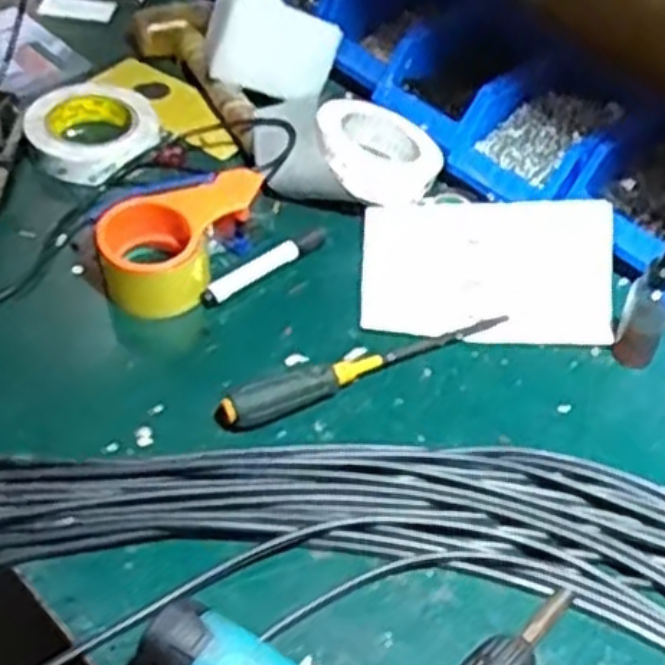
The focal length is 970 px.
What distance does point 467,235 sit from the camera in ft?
2.89

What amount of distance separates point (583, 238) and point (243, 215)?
0.964 feet

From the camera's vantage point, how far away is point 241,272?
33.92 inches

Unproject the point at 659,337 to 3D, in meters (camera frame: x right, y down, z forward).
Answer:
(0.267, 0.006, 0.793)

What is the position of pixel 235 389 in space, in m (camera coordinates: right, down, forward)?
(-0.075, 0.047, 0.764)

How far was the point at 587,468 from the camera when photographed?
70.6cm

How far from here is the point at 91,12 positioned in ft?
3.81

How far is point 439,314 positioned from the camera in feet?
2.73

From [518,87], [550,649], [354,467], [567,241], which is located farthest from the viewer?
[518,87]

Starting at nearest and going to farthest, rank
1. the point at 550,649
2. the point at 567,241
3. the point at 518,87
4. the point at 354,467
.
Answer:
the point at 550,649, the point at 354,467, the point at 567,241, the point at 518,87

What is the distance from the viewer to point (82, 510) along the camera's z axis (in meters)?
0.67

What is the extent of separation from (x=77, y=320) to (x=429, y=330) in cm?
28.9

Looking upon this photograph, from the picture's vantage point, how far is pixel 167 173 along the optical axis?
3.047 ft

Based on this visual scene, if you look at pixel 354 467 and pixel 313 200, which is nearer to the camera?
pixel 354 467

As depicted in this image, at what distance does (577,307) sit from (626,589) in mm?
264

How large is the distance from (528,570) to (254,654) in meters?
0.22

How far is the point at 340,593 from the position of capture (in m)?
0.64

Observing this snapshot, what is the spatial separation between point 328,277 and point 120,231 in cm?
17.8

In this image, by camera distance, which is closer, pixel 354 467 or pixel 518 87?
pixel 354 467

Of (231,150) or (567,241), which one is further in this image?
(231,150)

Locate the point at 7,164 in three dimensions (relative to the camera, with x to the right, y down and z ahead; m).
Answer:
(-0.299, -0.149, 0.949)

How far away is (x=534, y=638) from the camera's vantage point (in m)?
0.60

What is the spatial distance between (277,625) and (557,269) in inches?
15.84
